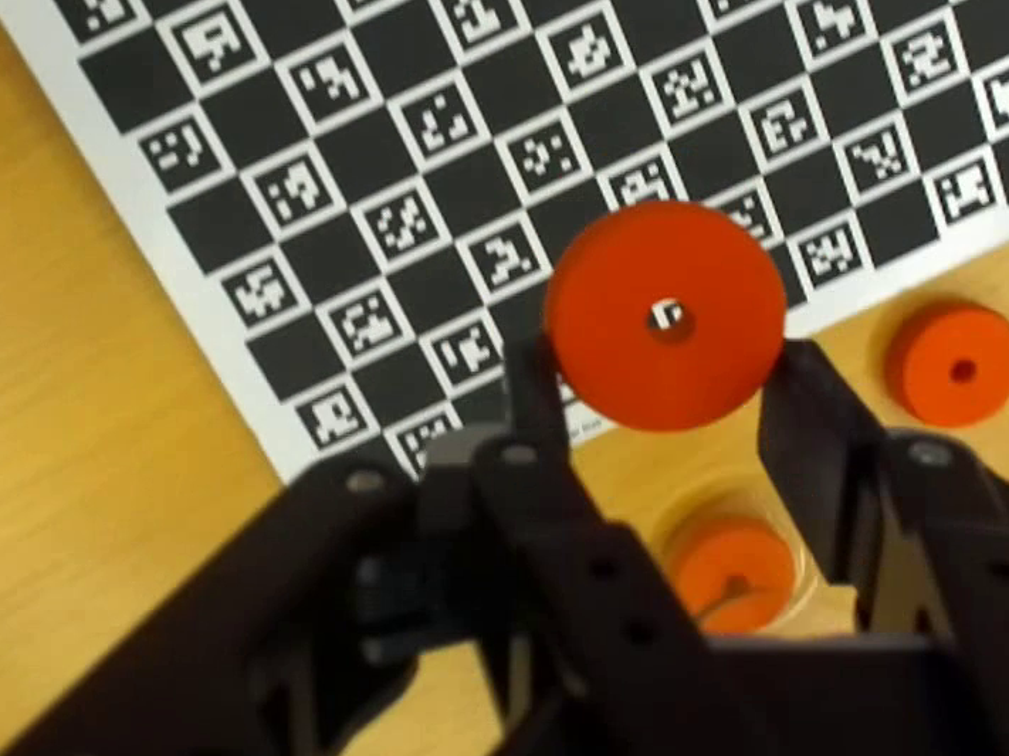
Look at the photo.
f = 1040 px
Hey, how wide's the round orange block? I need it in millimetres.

36

